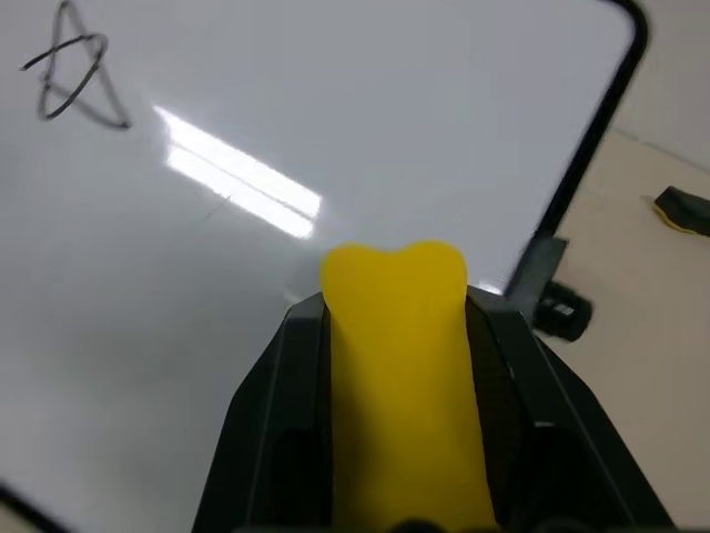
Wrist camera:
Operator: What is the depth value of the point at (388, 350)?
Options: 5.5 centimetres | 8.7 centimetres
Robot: 8.7 centimetres
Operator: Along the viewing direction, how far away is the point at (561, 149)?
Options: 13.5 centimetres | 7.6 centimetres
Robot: 13.5 centimetres
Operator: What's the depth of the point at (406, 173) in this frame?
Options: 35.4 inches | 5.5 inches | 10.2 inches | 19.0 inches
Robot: 5.5 inches
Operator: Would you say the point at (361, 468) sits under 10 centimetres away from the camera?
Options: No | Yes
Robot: Yes
